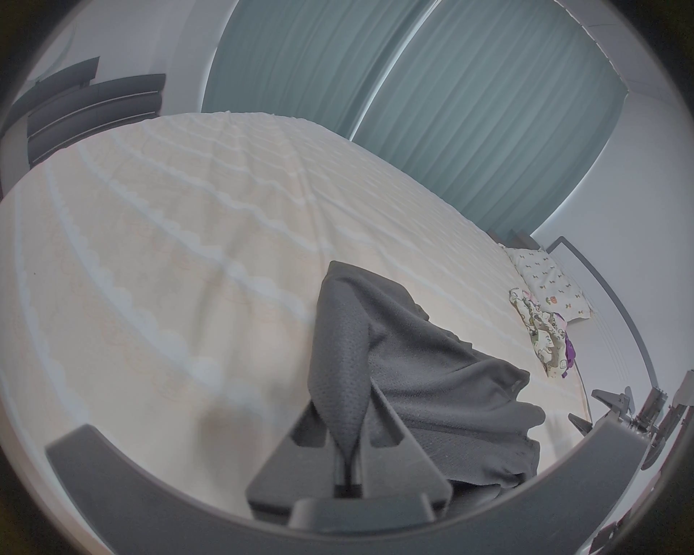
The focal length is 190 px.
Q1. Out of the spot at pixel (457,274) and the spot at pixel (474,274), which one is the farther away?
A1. The spot at pixel (474,274).

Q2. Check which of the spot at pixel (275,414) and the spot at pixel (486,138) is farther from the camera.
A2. The spot at pixel (486,138).

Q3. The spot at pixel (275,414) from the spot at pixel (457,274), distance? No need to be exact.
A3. 390 mm.

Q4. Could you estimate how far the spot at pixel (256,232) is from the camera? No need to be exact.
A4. 176 mm.

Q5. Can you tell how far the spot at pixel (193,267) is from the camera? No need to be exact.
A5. 123 mm.

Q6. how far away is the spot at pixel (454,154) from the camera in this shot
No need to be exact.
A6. 1116 mm.

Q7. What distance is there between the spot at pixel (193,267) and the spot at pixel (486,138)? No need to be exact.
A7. 1743 mm.

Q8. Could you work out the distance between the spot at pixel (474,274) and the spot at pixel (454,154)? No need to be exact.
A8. 1240 mm.

